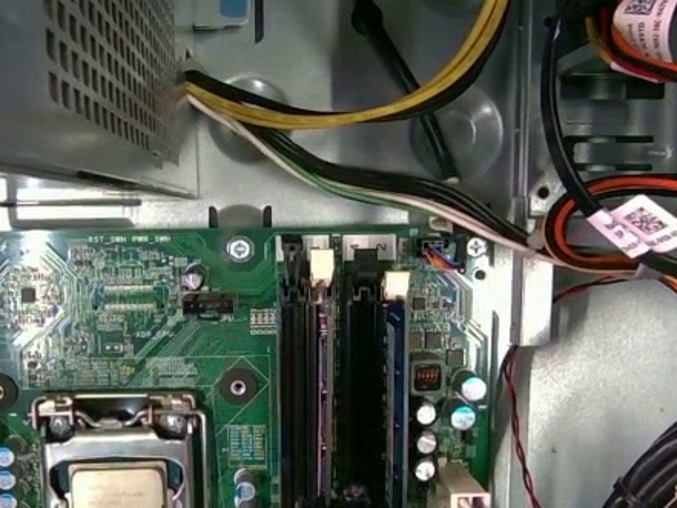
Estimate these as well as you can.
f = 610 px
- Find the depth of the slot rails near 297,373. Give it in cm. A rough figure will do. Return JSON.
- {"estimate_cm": 19}
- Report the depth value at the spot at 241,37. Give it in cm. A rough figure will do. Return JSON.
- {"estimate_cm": 19}
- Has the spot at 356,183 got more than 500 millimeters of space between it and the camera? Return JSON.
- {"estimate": false}
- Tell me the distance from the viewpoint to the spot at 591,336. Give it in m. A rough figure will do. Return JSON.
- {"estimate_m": 0.22}
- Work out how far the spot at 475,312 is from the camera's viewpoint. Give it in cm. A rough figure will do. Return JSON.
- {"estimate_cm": 20}
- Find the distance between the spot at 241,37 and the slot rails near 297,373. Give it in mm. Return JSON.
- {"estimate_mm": 106}
